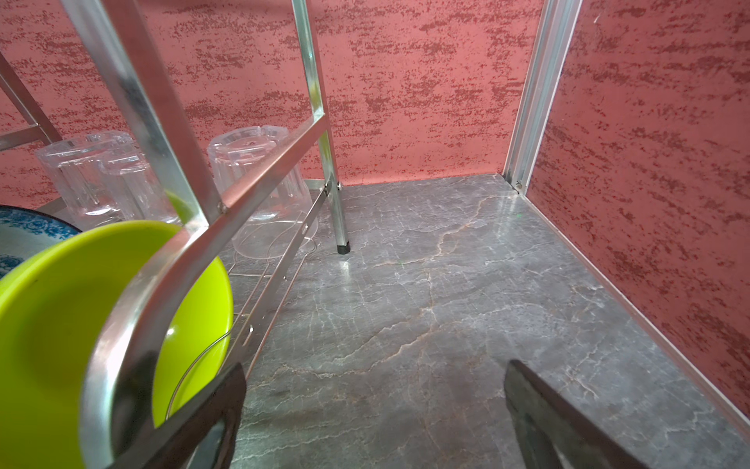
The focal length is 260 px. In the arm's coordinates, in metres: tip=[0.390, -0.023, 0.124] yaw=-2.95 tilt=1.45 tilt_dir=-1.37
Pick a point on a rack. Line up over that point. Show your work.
Rack: pixel (108, 22)
Where the gripper would land: below the image
Gap right in the image ≈ -0.058 m
Gap up in the image ≈ 0.034 m
Image right, in the arm's axes = (cos(yaw), sin(yaw)) = (cos(-2.95), sin(-2.95)) = (-0.982, -0.190)
Image up, in the arm's axes = (-sin(yaw), cos(yaw)) = (0.190, -0.982)
Move = gap right * image right + gap up * image up = -0.058 * (-0.982, -0.190) + 0.034 * (0.190, -0.982) = (0.063, -0.022) m
Target = tip + move = (0.390, -0.023) + (0.063, -0.022) = (0.453, -0.045) m
Distance to move = sqrt(0.063^2 + (-0.022)^2) = 0.067 m
Lined up already (within 0.02 m)? 0.067 >= 0.02, so no
